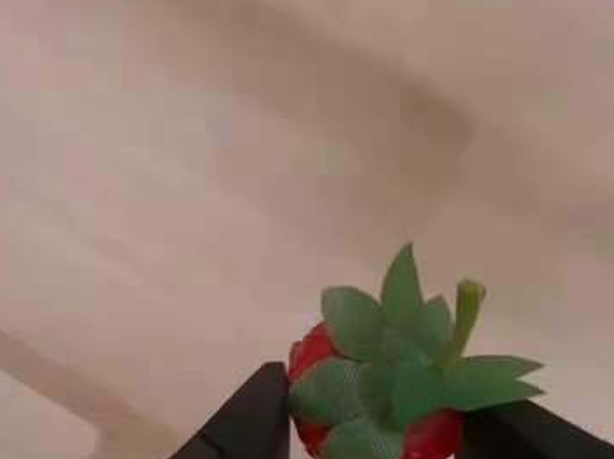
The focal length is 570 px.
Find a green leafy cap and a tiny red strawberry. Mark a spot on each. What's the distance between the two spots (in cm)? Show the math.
Green leafy cap: pixel (404, 371), depth ≈ 8.8 cm
Tiny red strawberry: pixel (380, 412), depth ≈ 8.7 cm
Difference in the image plane ≈ 0.7 cm
Depth difference = 8.8 - 8.7 = 0.1 cm
Straight-line distance = sqrt(difference in the image plane^2 + depth difference^2) = sqrt(0.7^2 + 0.1^2) = 0.7 cm
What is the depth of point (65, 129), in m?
0.166
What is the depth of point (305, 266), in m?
0.160
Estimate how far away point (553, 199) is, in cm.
14.0
